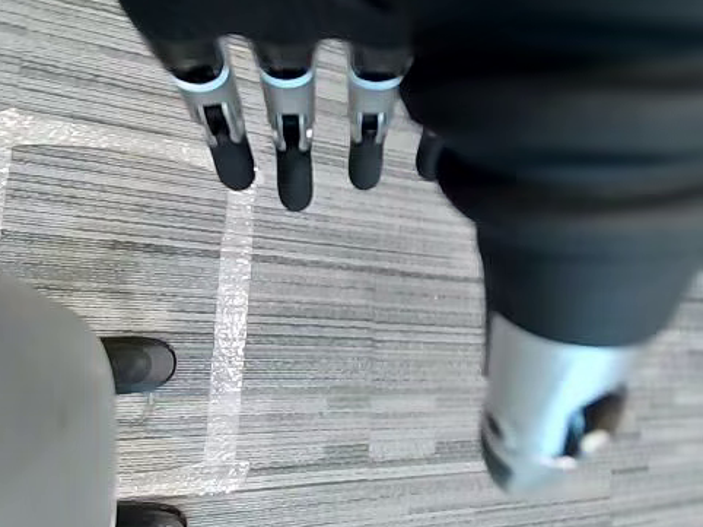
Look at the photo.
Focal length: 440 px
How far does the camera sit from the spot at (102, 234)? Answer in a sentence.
The image puts the spot at (102, 234) at a depth of 20.7 inches.
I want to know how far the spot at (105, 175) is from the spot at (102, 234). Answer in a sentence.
Between the spot at (105, 175) and the spot at (102, 234), the distance is 2.8 inches.
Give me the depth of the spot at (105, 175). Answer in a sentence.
The camera is separated from the spot at (105, 175) by 21.0 inches.
